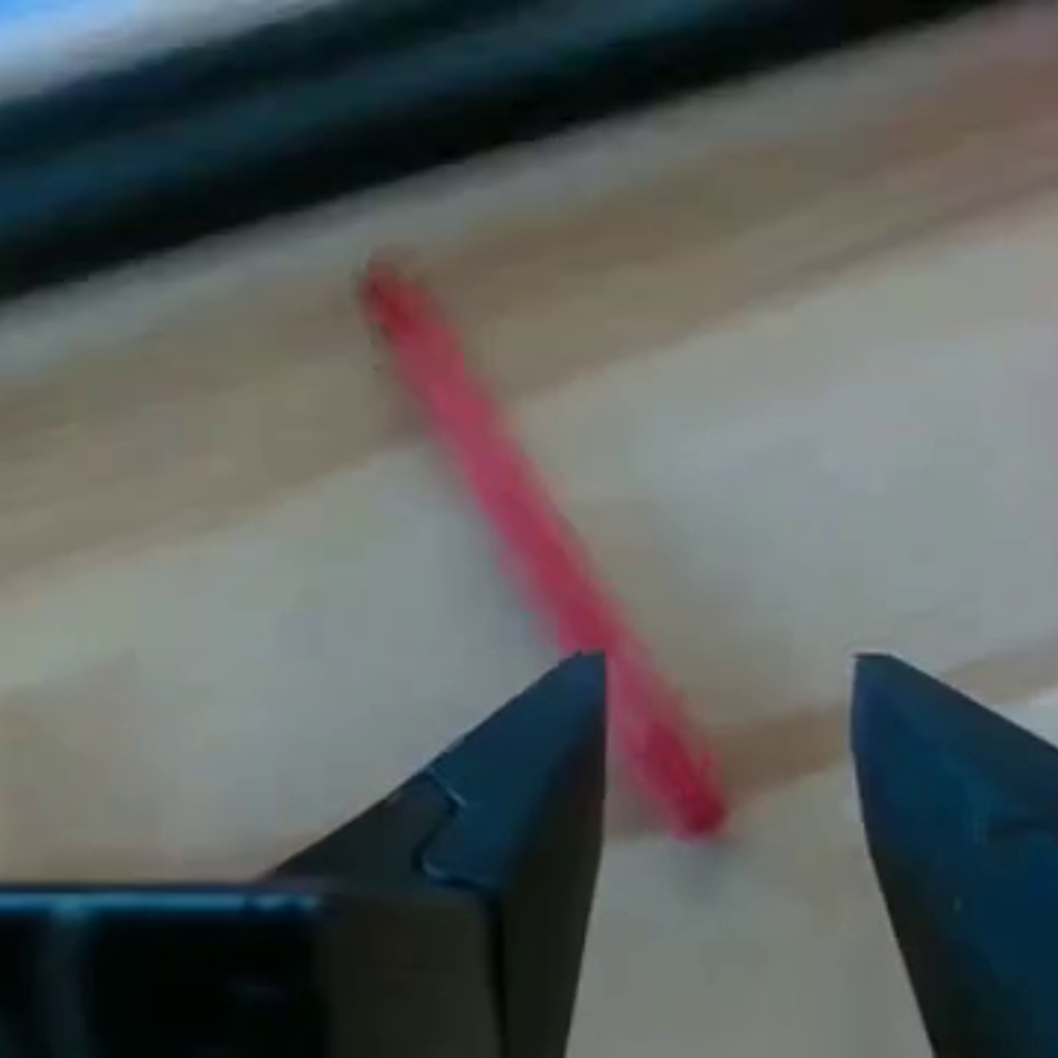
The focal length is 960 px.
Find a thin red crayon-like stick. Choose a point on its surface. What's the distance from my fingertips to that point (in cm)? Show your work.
Where the fingertips would meet: pixel (746, 704), depth ≈ 11.0 cm
Thin red crayon-like stick: pixel (539, 530), depth ≈ 13.1 cm
Forward = object depth - fingertip depth = 13.1 - 11.0 = 2.1 cm
Right of the fingertips ≈ -2.6 cm
Down from the fingertips ≈ -2.0 cm
Total distance = √(forward² + right² + down²) = √(2.1² + (-2.6)² + (-2.0)²) = 3.9 cm
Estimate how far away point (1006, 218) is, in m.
0.139
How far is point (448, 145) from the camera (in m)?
0.135
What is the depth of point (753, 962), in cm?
12.2
